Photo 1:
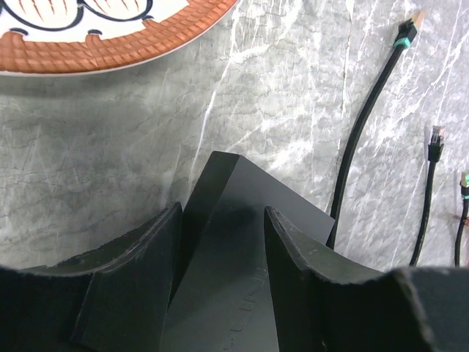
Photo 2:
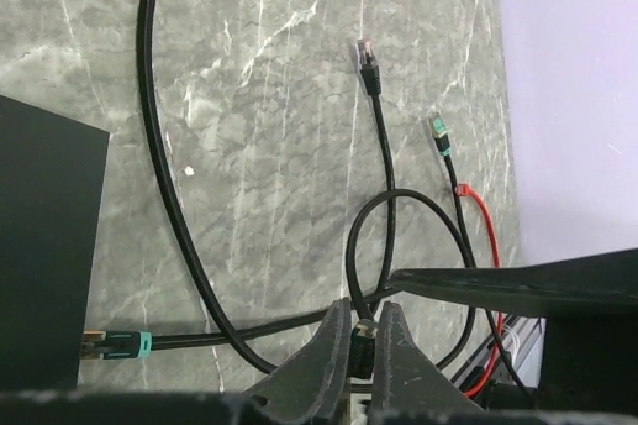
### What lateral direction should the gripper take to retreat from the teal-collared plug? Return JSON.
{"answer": "right"}

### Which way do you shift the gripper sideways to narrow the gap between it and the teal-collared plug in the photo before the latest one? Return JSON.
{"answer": "right"}

